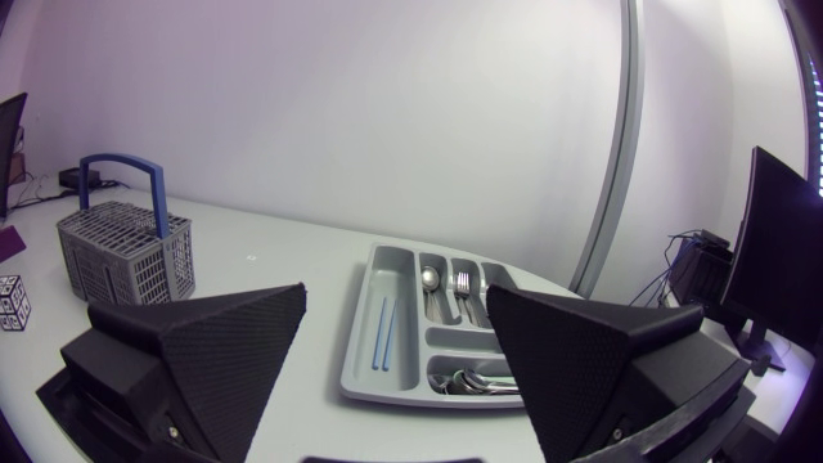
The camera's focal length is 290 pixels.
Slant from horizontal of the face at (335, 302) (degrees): 0
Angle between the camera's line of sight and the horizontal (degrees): 18
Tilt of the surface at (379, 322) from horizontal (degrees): 2
